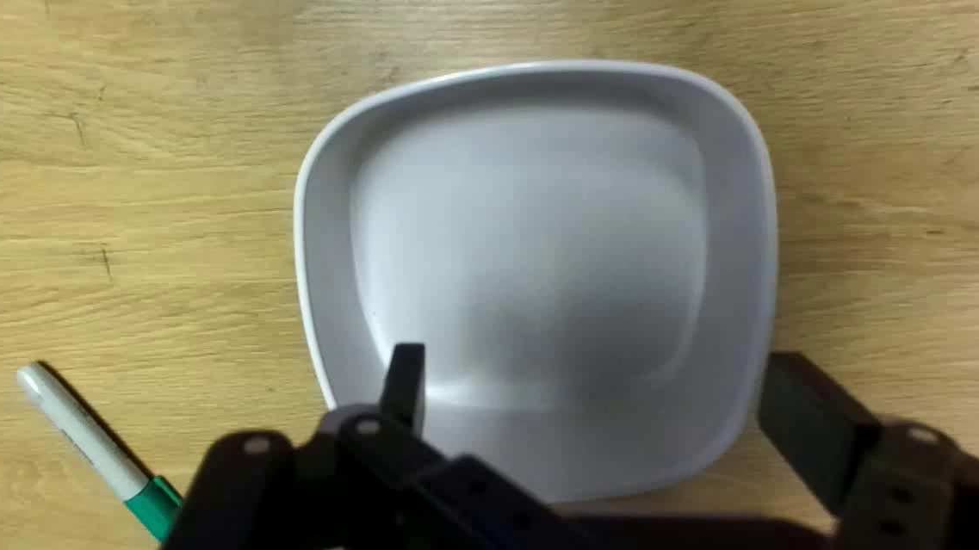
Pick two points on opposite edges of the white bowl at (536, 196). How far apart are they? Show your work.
Real size ≈ 17.6 cm
Opposite edges: (299, 293), (775, 270)
Size in pixels = √((775 − 299)² + (293 − 270)²) = 477 px
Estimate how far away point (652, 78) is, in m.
0.23
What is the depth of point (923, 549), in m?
0.08
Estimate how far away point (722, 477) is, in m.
0.34
